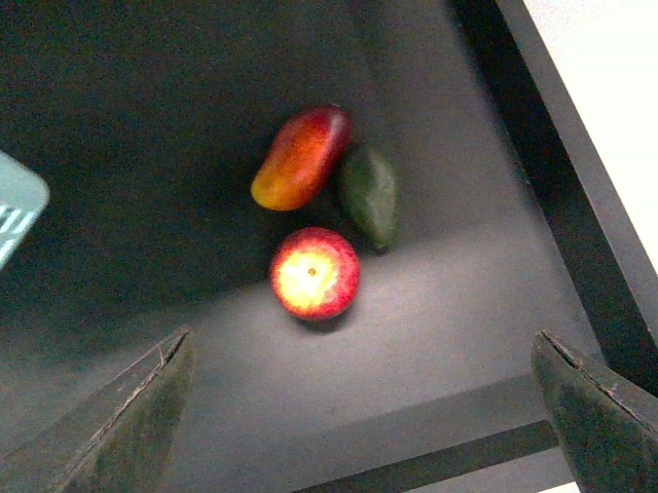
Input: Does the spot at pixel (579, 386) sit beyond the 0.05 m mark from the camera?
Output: yes
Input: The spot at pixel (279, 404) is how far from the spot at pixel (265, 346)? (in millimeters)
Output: about 54 mm
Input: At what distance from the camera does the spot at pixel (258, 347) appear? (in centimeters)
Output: about 38.9 cm
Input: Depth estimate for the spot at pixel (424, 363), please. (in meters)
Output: about 0.381 m
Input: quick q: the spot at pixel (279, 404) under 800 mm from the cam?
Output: yes
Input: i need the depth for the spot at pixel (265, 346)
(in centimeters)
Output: about 38.9 cm
